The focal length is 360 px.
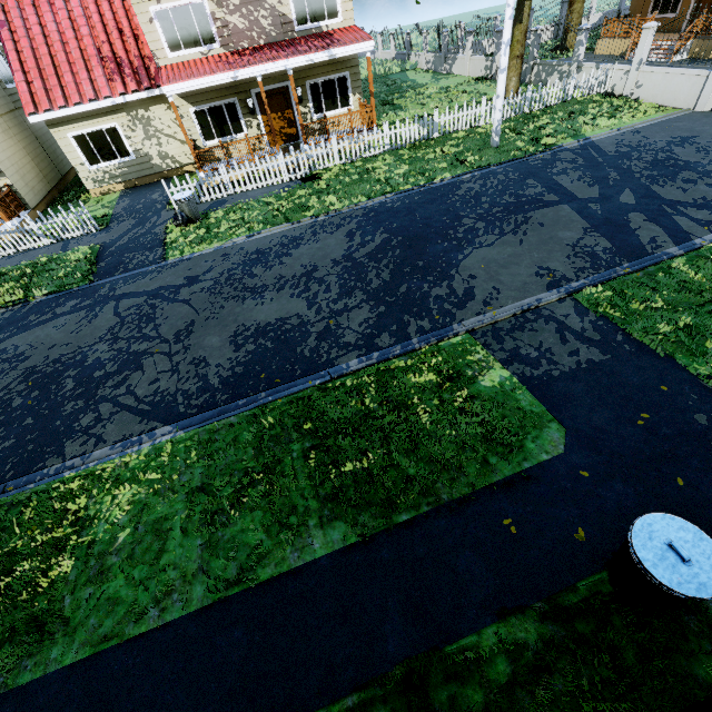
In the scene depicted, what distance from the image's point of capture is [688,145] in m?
11.4

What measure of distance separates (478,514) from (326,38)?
17533 millimetres

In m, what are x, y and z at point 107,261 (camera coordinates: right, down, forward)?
(-7.96, -3.01, 11.40)

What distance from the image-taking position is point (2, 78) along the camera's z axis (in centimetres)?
1633

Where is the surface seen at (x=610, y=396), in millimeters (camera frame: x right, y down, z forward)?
(3738, 597, 5234)

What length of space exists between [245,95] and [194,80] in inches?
111

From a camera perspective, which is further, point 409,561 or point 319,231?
point 319,231

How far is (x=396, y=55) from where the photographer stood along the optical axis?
108 feet

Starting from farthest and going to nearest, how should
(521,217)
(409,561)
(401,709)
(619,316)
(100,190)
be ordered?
(100,190) > (521,217) > (619,316) > (409,561) > (401,709)

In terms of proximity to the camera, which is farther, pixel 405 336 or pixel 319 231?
pixel 319 231

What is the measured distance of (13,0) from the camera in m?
13.7

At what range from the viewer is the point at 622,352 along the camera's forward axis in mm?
5809

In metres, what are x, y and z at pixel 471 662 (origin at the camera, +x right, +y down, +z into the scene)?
(1.10, 2.93, 3.40)

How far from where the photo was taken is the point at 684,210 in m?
8.70

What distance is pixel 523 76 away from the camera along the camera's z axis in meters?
20.6

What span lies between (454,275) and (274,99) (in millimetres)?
13107

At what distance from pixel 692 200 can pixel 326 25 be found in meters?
14.6

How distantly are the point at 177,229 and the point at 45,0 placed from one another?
446 inches

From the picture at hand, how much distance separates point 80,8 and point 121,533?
2002 cm

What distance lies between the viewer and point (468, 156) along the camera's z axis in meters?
13.2

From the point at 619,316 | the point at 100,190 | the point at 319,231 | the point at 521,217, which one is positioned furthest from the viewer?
the point at 100,190

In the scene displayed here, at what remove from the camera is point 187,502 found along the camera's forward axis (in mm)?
5066

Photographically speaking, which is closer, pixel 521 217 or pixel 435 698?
pixel 435 698
